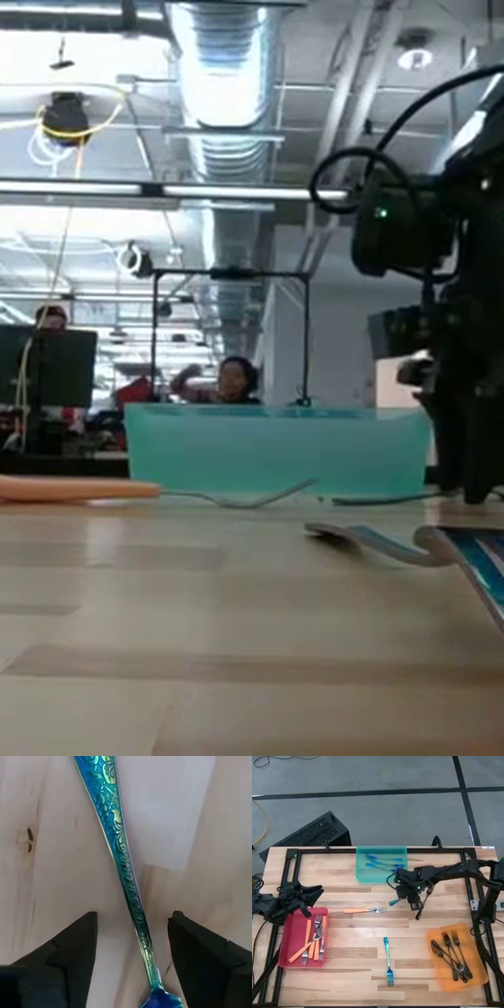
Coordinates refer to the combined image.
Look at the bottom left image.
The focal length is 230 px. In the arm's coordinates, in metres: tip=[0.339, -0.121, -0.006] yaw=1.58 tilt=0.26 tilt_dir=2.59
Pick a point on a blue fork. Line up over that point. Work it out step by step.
Blue fork: pixel (118, 847)
Going straight down, the gripper lands at: (130, 920)
Offset right in the picture ≈ -0.007 m
Offset up in the picture ≈ 0.035 m
Picture right, in the arm's axes = (cos(yaw), sin(yaw)) = (cos(1.58), sin(1.58)) = (-0.009, 1.000)
Picture up, in the arm's axes = (-sin(yaw), cos(yaw)) = (-1.000, -0.009)
Move = offset right × picture right + offset up × picture up = -0.007 × (-0.009, 1.000) + 0.035 × (-1.000, -0.009) = (-0.035, -0.007) m
Target = tip + move = (0.339, -0.121) + (-0.035, -0.007) = (0.304, -0.128) m
Distance to move = √((-0.035)² + (-0.007)²) = 0.036 m
Already lined up (within 0.02 m)? 0.036 ≥ 0.02, so no
